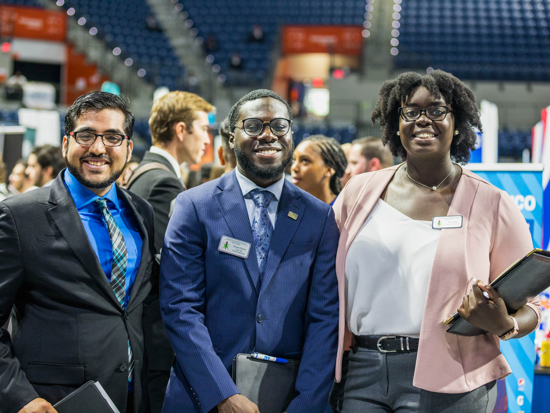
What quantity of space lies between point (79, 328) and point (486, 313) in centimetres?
127

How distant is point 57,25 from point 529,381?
644 inches

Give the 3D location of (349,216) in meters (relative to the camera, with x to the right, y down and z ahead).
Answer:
(0.27, 0.03, 2.04)

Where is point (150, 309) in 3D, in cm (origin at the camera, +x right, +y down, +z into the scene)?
(-46, 38, 207)

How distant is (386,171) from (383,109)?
0.81ft

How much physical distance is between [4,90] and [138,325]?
504 inches

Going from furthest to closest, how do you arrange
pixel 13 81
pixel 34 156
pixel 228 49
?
pixel 228 49
pixel 13 81
pixel 34 156

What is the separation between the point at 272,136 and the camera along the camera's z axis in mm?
1957

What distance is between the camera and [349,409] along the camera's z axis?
1888 mm

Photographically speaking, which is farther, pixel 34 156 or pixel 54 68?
pixel 54 68

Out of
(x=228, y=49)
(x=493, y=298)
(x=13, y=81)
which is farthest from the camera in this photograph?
(x=228, y=49)

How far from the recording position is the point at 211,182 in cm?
203

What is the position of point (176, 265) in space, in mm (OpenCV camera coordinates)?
(-328, 195, 1870)

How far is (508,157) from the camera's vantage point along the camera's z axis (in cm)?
1202

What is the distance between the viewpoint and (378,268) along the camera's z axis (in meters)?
1.92

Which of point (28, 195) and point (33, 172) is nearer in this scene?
point (28, 195)

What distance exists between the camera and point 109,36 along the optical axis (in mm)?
16108

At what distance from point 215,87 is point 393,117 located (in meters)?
12.0

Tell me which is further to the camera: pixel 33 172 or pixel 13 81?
pixel 13 81

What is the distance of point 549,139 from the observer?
5.30 m

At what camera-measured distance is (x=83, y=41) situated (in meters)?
16.3

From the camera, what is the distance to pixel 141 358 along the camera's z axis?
6.43ft

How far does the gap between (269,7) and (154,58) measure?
3957 millimetres
